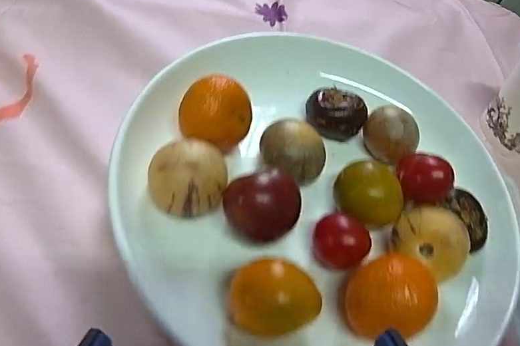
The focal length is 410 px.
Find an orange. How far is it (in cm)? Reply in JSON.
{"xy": [216, 107], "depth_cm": 21.7}
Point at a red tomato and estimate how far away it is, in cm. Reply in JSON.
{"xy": [342, 239], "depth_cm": 20.7}
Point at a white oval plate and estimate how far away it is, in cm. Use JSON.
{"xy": [180, 263], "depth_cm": 20.8}
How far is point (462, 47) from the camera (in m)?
0.366
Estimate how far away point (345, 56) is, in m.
0.286
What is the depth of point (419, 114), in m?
0.284
